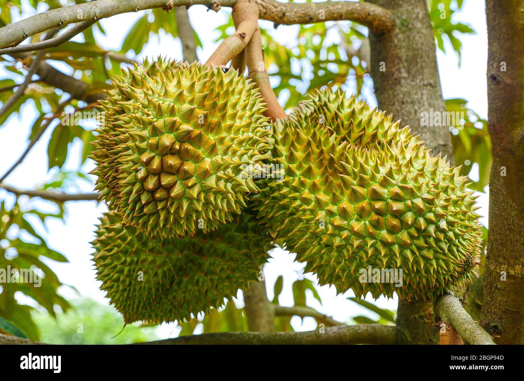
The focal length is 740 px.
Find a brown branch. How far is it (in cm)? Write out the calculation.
Position in the image: (63, 81)
Edge pixels: (13, 54), (100, 99)
Apparent size = sqrt((100 - 13)^2 + (99 - 54)^2) = 98 px
True size ≈ 13.6 cm
Distance = focal length * true size / apparent size = 740 * 13.6 / 98 = 102.7 cm
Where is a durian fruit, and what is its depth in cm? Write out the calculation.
Position in the image: (367, 202)
Edge pixels: (273, 128), (469, 279)
Apparent size = sqrt((469 - 273)^2 + (279 - 128)^2) = 247 px
True size ≈ 25.4 cm
Distance = focal length * true size / apparent size = 740 * 25.4 / 247 = 76.1 cm
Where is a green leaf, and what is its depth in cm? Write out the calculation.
Position in the image: (37, 250)
Edge pixels: (10, 242), (68, 260)
Apparent size = sqrt((68 - 10)^2 + (260 - 242)^2) = 61 px
True size ≈ 8.7 cm
Distance = focal length * true size / apparent size = 740 * 8.7 / 61 = 105.5 cm
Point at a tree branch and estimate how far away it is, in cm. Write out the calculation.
Position in the image: (296, 336)
Edge pixels: (143, 342), (395, 334)
Apparent size = sqrt((395 - 143)^2 + (342 - 334)^2) = 252 px
True size ≈ 29.7 cm
Distance = focal length * true size / apparent size = 740 * 29.7 / 252 = 87.2 cm
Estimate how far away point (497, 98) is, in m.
0.73
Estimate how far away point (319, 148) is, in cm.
79.5
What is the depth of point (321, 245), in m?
0.76
